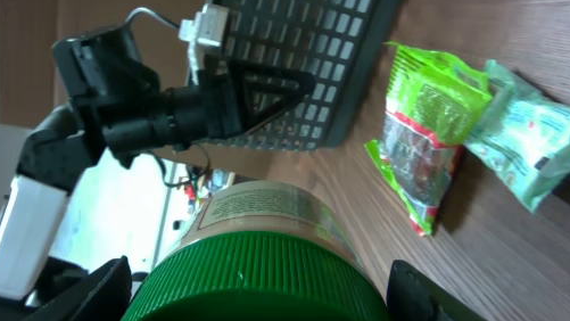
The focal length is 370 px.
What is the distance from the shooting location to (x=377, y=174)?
1.728 ft

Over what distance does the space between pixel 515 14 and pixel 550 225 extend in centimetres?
19.6

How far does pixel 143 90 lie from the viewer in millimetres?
339

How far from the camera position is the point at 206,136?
351 mm

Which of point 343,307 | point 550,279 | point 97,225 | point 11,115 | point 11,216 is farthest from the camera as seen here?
point 97,225

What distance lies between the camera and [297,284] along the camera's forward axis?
2.83 inches

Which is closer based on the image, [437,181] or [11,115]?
[437,181]

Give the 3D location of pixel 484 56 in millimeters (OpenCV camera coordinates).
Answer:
(200, -105, 380)

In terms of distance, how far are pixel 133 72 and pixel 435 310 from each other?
323 millimetres

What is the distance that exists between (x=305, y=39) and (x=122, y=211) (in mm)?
3353

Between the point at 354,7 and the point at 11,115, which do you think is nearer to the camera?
the point at 354,7

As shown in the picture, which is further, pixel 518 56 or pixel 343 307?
pixel 518 56

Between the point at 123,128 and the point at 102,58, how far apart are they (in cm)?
6.6

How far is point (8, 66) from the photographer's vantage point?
2.400 feet

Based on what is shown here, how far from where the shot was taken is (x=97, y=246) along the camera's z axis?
135.86 inches

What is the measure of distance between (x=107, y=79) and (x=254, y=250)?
0.294m

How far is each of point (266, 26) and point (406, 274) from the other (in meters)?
0.482

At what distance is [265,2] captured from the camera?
1.627 ft

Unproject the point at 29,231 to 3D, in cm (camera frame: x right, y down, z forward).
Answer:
(-26.7, 7.5, 36.8)

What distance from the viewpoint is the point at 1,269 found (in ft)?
1.251

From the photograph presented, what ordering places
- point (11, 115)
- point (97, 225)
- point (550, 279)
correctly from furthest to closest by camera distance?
1. point (97, 225)
2. point (11, 115)
3. point (550, 279)

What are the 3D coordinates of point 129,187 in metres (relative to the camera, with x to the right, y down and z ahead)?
(-1.467, 0.251, 3.382)

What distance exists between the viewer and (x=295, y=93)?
12.83 inches
